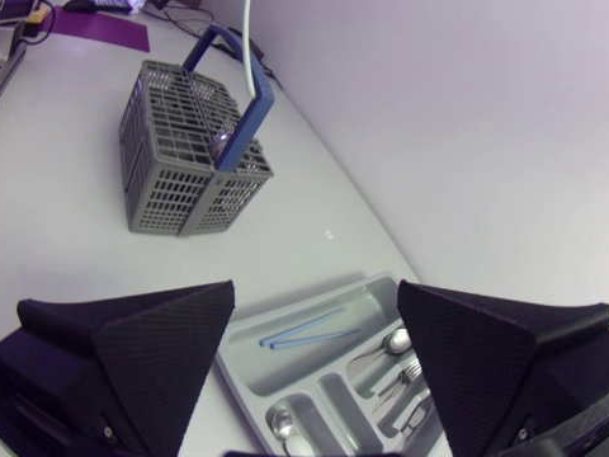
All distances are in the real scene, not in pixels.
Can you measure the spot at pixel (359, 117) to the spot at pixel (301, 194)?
38.6 cm

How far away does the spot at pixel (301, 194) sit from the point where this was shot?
60.2 cm

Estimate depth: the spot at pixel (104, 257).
25.2 cm

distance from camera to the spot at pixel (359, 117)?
82.0 cm

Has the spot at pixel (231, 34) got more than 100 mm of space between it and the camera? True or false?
True

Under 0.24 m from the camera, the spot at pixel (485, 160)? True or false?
False

